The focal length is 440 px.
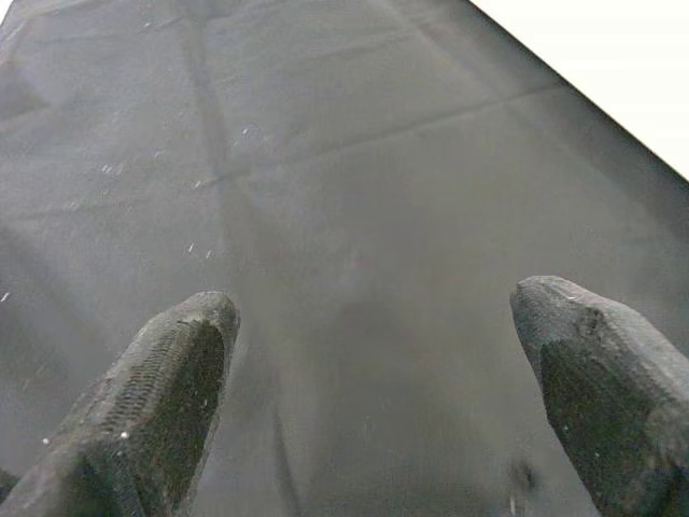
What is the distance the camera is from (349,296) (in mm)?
207

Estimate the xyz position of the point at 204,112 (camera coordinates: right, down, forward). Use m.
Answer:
(-0.100, -0.102, 0.304)

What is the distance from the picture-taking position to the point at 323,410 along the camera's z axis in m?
0.18

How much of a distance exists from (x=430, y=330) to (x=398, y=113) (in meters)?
0.16

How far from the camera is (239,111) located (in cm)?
30.0

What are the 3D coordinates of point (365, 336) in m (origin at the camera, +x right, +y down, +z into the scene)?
(0.008, 0.034, 0.194)

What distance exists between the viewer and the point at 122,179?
272 mm

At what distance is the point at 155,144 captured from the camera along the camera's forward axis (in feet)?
0.95

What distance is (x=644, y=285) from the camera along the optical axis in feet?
0.64

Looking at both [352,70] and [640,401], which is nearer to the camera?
[640,401]

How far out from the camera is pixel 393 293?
206 millimetres

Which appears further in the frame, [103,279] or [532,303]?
[103,279]

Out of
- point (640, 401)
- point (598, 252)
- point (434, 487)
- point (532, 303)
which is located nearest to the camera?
point (640, 401)

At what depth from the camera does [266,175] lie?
26.1 centimetres

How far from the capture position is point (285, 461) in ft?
0.55

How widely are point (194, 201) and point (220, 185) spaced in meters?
0.02

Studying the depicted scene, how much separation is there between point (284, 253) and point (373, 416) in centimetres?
9.4

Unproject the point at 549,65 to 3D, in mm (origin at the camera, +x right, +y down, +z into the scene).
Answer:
(141, -136, 305)

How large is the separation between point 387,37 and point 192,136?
0.17 metres

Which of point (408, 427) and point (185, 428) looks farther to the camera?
point (408, 427)

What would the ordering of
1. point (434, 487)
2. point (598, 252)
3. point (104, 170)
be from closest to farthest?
point (434, 487)
point (598, 252)
point (104, 170)

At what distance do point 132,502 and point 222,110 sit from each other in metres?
0.28

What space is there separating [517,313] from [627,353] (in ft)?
0.10
